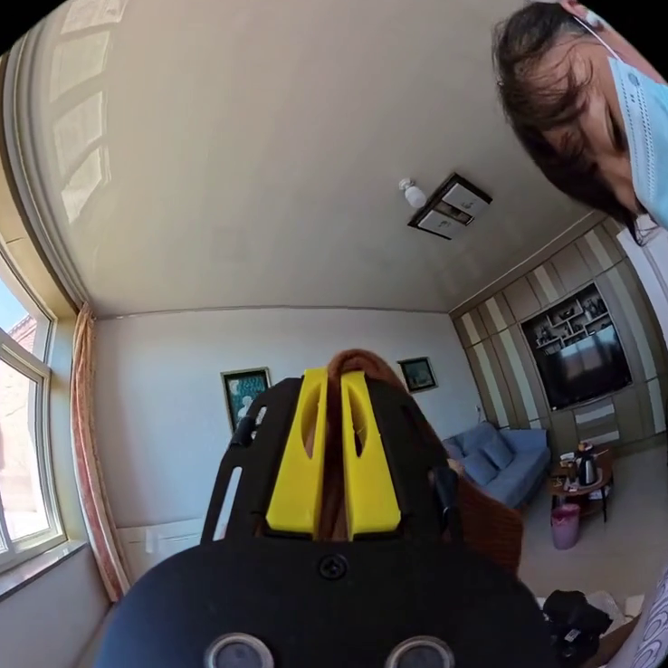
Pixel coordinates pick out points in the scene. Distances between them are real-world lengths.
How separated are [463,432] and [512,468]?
0.92 meters

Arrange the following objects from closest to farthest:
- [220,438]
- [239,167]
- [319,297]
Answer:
[239,167], [220,438], [319,297]

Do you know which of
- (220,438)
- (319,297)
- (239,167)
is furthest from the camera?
(319,297)

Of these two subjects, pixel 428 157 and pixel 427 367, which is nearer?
pixel 428 157

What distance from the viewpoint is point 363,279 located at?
10.439ft

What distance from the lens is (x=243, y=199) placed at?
1767 mm

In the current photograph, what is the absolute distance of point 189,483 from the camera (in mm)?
1822

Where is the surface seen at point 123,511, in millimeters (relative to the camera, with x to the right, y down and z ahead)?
(-1886, 1504, 1394)

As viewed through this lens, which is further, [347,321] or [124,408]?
[347,321]

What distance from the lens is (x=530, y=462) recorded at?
7.902 feet

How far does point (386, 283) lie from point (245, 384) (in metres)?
2.19

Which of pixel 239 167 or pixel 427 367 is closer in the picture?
pixel 239 167

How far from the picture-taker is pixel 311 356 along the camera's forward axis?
3.06 m

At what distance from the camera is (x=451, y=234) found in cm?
258.4

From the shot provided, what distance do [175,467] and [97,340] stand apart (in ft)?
5.37

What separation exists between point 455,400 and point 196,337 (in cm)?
381.0

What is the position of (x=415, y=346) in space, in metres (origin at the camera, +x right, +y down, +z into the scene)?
(1.293, 0.171, 3.923)

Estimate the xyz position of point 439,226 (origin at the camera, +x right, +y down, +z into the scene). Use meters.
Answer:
(1.085, -1.130, 2.435)

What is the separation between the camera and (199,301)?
2.65 meters

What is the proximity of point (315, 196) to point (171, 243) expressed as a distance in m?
1.26

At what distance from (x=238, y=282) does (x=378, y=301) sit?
2.05m

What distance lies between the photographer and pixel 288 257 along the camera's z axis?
2504 millimetres

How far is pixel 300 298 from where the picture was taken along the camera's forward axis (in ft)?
10.46
